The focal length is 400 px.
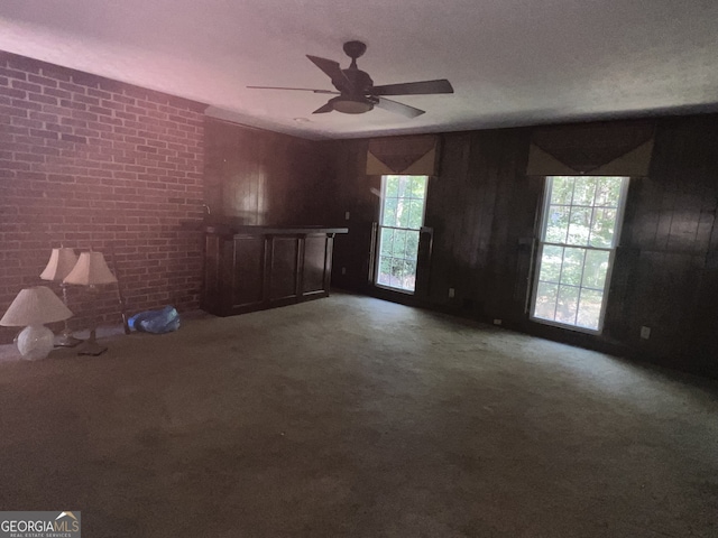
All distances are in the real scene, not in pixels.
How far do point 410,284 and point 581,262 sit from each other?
2290mm

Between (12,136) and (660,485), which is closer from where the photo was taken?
(660,485)

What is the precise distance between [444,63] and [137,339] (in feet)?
11.7

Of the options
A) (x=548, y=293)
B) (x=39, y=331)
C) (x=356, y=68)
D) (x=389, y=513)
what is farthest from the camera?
(x=548, y=293)

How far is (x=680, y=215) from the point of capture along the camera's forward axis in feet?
12.7

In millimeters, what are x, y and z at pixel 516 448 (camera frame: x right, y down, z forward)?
(948, 1083, 2404)

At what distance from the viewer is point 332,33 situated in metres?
2.47

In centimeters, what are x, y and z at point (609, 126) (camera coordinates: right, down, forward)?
(259, -148, 413)

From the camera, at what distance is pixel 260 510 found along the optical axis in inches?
70.3

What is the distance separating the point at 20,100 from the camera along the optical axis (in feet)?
11.0

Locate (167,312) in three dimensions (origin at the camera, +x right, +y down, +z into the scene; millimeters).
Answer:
(-1961, 443, 4098)

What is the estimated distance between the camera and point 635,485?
7.00 feet

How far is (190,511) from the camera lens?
1748mm

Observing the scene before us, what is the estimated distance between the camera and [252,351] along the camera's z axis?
366 centimetres

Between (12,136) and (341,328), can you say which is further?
(341,328)

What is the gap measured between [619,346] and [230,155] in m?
5.24

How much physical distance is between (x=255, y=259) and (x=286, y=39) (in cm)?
277

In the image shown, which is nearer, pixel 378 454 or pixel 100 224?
pixel 378 454

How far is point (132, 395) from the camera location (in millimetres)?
2717

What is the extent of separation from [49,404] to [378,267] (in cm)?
449

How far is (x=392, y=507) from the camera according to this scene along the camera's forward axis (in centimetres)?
186

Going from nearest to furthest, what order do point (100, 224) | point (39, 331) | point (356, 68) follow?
point (356, 68) < point (39, 331) < point (100, 224)

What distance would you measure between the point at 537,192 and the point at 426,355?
239 cm
